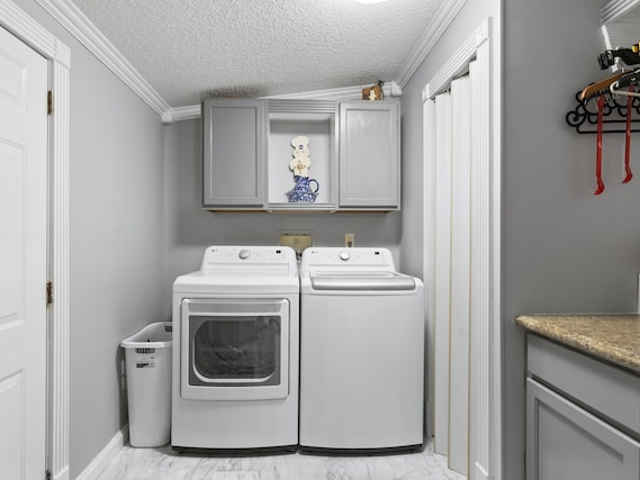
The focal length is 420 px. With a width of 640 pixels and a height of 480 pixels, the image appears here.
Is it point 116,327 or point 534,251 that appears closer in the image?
point 534,251

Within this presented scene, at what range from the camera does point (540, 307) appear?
5.06 ft

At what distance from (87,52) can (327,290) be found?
1.67 metres

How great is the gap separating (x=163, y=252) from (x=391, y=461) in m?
2.09

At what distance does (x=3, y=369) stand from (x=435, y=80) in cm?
228

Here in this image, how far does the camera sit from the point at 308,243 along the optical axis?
3.10 m

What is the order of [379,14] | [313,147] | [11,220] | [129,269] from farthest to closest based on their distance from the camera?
[313,147], [129,269], [379,14], [11,220]

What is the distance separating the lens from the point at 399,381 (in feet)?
7.52

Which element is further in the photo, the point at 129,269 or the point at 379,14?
the point at 129,269

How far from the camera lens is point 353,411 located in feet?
7.47

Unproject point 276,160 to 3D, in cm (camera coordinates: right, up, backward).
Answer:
(-33, 59, -308)

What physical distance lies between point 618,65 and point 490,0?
1.69 ft

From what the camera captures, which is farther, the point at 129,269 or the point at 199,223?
the point at 199,223

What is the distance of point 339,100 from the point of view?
2.79 metres

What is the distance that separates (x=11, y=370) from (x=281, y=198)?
1.99m

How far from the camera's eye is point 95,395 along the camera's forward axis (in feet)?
6.69

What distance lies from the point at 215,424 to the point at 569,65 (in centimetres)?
232

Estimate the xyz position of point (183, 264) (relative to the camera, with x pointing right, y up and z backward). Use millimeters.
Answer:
(-1033, -188, -3142)

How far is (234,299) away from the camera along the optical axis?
2.26 m

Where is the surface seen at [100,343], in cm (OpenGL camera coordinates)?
(-111, -53, -209)

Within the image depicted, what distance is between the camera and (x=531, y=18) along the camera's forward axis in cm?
153

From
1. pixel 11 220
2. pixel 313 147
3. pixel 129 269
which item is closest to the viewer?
pixel 11 220

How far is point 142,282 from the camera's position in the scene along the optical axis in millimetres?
2678
